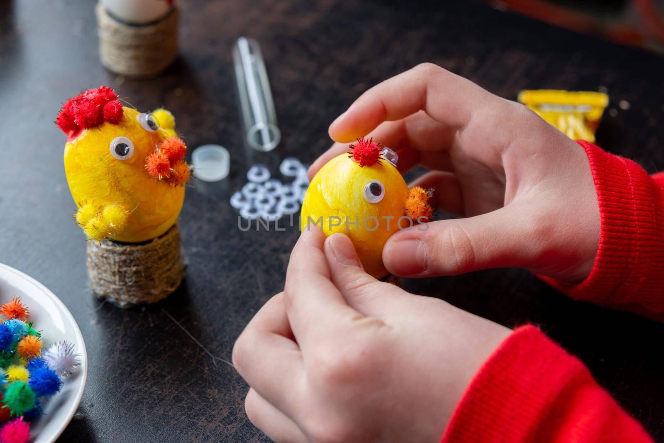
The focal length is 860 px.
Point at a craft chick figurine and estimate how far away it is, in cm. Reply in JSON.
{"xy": [125, 194], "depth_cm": 31.9}
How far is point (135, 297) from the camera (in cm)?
35.1
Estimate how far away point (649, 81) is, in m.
0.47
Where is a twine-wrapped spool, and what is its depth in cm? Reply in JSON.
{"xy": [135, 269], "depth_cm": 34.0}
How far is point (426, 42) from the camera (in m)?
0.50
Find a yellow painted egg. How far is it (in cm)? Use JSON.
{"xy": [357, 205], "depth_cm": 31.2}
